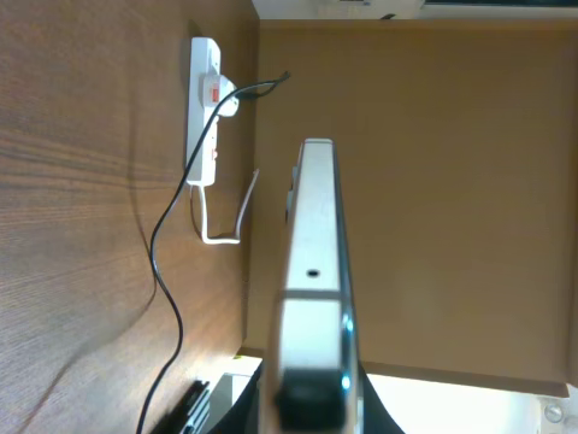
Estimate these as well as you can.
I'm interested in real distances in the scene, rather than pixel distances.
Q: distance between the spot at (279, 183) and the spot at (245, 370)?
around 46.4 centimeters
The spot at (80, 94) to the spot at (402, 315), how far?
around 80.4 centimeters
Give me the direct distance from the spot at (255, 117) to the spot at (251, 186).
around 17.3 centimeters
How far away from the viewer does the spot at (402, 315) sit?
around 91.6 centimeters
Depth to the spot at (251, 186), please.
around 94.3 centimeters
Identify whichever of the spot at (382, 92) and the spot at (80, 94) lies farther from the camera.
the spot at (382, 92)
Where along the depth axis is the spot at (245, 370), counting from the camera?
around 96.3 centimeters
How much distance separates the camera from the spot at (279, 183)?
around 96.7 centimeters
